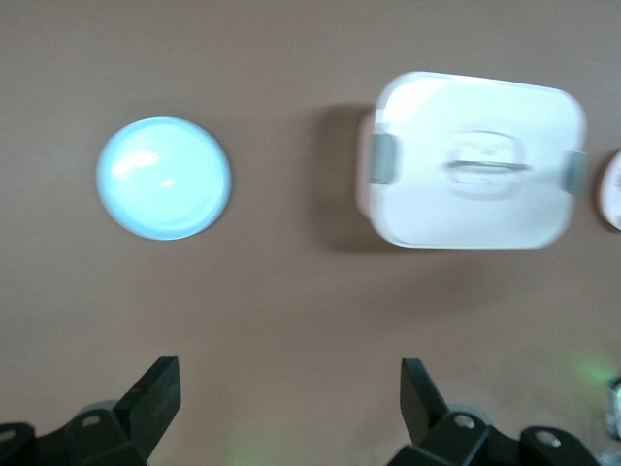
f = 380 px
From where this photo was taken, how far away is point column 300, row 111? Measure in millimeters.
619 millimeters

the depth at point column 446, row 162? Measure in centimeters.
52.4 centimeters

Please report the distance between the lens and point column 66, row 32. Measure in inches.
20.9 inches

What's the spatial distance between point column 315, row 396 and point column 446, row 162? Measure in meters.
0.482 meters

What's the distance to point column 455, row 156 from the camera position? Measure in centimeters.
52.6 centimeters

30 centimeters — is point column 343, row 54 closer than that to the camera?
no

